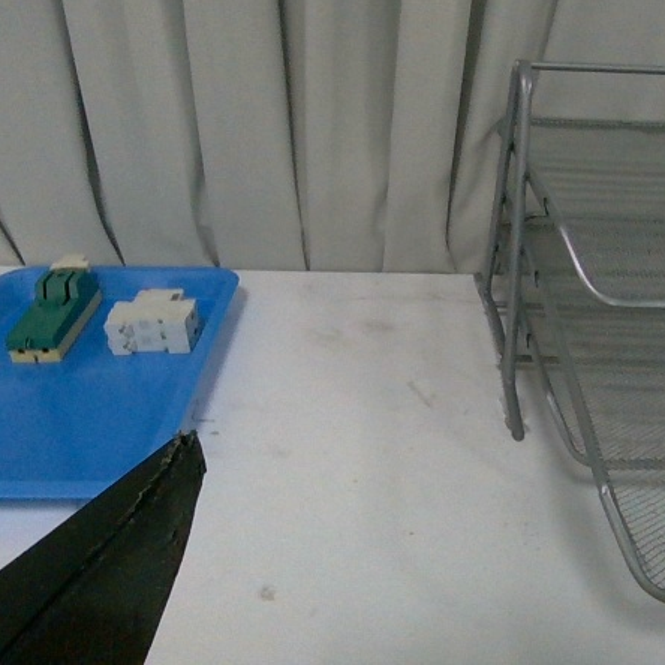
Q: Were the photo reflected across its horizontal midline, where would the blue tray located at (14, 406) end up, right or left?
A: left
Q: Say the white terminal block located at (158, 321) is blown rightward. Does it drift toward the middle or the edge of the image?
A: the middle
